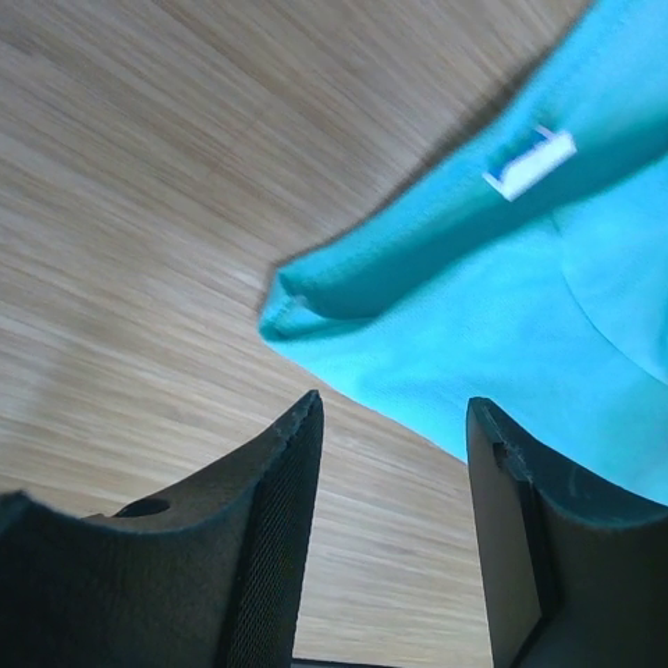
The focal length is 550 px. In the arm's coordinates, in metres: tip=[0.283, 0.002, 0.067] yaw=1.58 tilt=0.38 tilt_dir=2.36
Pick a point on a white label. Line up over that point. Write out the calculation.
White label: pixel (530, 167)
Going straight down, the gripper lands at: (354, 299)
Error right in the picture ≈ 0.053 m
Error up in the picture ≈ 0.048 m
Picture right, in the arm's axes = (cos(yaw), sin(yaw)) = (cos(1.58), sin(1.58)) = (-0.009, 1.000)
Picture up, in the arm's axes = (-sin(yaw), cos(yaw)) = (-1.000, -0.009)
Move = error right × picture right + error up × picture up = 0.053 × (-0.009, 1.000) + 0.048 × (-1.000, -0.009) = (-0.048, 0.053) m
Goal = tip + move = (0.283, 0.002) + (-0.048, 0.053) = (0.235, 0.055) m
Length of the move = √((-0.048)² + 0.053²) = 0.072 m
Lined up before the move (within 0.02 m)? 0.072 ≥ 0.02, so no
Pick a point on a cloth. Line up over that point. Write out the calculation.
Cloth: pixel (654, 281)
Going straight down, the gripper lands at: (354, 299)
Error right in the picture ≈ 0.123 m
Error up in the picture ≈ -0.008 m (measured parallel to the ground, though from here the point appears above the landing spot)
Picture right, in the arm's axes = (cos(yaw), sin(yaw)) = (cos(1.58), sin(1.58)) = (-0.009, 1.000)
Picture up, in the arm's axes = (-sin(yaw), cos(yaw)) = (-1.000, -0.009)
Move = error right × picture right + error up × picture up = 0.123 × (-0.009, 1.000) + (-0.008) × (-1.000, -0.009) = (0.007, 0.123) m
Goal = tip + move = (0.283, 0.002) + (0.007, 0.123) = (0.290, 0.125) m
Length of the move = √(0.007² + 0.123²) = 0.123 m
Lined up before the move (within 0.02 m)? 0.123 ≥ 0.02, so no
